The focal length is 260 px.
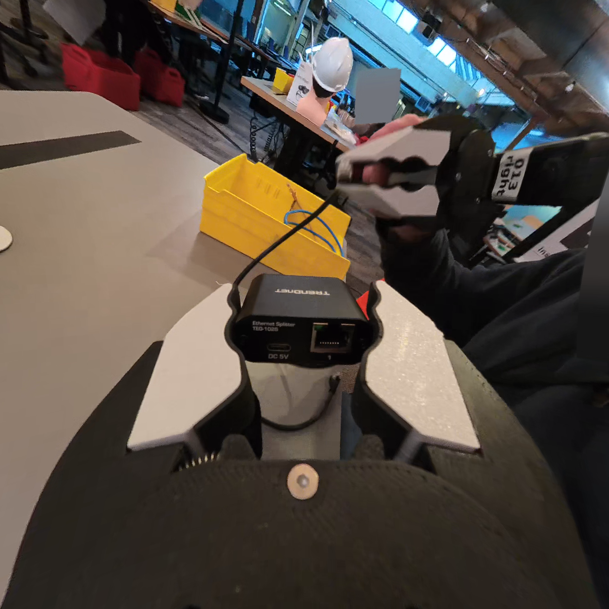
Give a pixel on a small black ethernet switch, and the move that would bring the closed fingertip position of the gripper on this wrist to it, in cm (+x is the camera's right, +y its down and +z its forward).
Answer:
(301,323), offset (-0.1, 1.8, -4.3)

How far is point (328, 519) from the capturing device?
0.145 ft

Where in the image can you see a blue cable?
(313, 227)

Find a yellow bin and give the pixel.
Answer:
[250, 197]

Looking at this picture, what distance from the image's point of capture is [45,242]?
1.044ft

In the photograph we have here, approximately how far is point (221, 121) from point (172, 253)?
3730mm

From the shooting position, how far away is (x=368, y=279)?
2353mm

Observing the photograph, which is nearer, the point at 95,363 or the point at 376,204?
the point at 376,204

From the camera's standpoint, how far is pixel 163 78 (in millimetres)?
2564

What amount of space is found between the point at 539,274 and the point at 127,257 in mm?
578

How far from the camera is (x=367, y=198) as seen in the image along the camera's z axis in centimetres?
20.2

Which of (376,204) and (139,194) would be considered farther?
(139,194)

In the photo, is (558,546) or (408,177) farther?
(408,177)

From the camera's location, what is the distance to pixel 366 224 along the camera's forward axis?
3405 millimetres

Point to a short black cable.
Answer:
[296,423]

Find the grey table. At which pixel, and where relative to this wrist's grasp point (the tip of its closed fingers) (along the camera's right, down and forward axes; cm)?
[82,263], offset (-28.1, -4.1, 18.1)

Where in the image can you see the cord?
(294, 231)

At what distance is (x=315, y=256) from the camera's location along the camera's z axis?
1.526 ft

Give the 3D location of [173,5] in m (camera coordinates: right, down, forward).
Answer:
(-1.214, -2.775, 2.371)

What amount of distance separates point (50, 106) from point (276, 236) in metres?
0.543

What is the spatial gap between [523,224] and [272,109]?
3.254 m

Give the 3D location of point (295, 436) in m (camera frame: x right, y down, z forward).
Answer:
(-0.011, 0.159, 0.308)

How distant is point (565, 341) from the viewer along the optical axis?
0.847 ft
